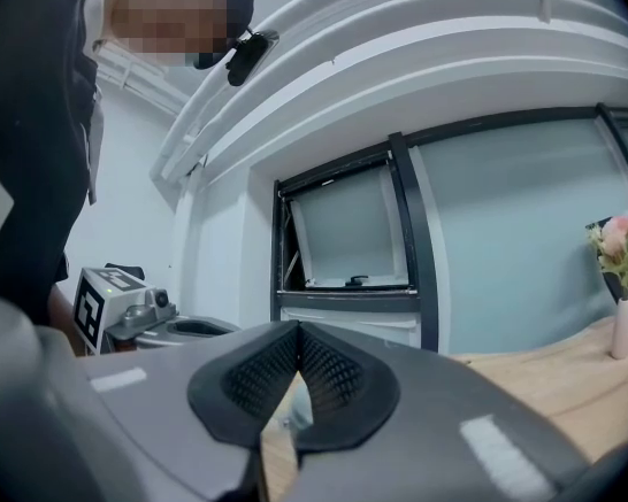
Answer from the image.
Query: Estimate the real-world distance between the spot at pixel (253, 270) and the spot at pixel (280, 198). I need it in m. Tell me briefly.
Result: About 0.601m, straight-line.
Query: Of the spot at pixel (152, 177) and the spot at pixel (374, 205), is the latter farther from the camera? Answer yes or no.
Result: no
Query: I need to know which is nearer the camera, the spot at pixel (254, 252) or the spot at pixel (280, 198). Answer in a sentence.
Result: The closer one is the spot at pixel (254, 252).
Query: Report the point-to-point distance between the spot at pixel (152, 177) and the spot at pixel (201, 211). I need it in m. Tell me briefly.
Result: 0.711m or so.
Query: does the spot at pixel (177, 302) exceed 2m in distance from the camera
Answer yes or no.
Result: no
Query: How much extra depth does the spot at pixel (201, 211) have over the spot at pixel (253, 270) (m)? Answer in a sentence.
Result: The spot at pixel (201, 211) is 0.408m farther back.
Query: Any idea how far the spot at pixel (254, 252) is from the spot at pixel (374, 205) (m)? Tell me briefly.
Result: Approximately 0.843m.
